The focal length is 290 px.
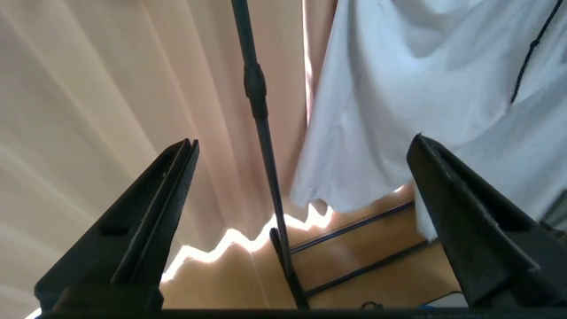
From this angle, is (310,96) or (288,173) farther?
(288,173)

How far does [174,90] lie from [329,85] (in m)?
0.33

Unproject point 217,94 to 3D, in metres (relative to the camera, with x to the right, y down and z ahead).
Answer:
(-0.134, -0.143, 0.620)

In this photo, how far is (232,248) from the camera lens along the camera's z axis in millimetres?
1112

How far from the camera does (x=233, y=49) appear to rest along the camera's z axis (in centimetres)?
58.8

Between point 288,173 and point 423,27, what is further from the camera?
point 288,173

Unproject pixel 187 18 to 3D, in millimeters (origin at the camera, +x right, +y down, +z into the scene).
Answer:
(-162, -250, 502)

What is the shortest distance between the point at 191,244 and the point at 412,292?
0.78 metres

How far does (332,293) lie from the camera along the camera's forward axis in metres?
0.97

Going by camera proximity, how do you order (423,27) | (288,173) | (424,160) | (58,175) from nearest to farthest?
1. (424,160)
2. (423,27)
3. (58,175)
4. (288,173)

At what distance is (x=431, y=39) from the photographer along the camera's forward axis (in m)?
0.46

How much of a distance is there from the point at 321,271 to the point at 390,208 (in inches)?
14.37

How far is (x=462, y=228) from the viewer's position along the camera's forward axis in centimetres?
11.2

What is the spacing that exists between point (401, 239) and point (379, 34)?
828 millimetres

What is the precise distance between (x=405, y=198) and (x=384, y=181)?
49.4 centimetres

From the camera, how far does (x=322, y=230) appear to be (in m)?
1.11

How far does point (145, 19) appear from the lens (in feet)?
1.65

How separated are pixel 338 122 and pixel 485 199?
532 mm

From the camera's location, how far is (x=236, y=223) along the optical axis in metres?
1.07

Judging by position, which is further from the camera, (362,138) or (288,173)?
(288,173)

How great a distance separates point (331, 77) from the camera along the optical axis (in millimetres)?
554

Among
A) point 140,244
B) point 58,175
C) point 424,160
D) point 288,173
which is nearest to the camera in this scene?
point 140,244

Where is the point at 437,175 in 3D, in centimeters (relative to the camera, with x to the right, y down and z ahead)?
(7.1, 0.6, 12.9)
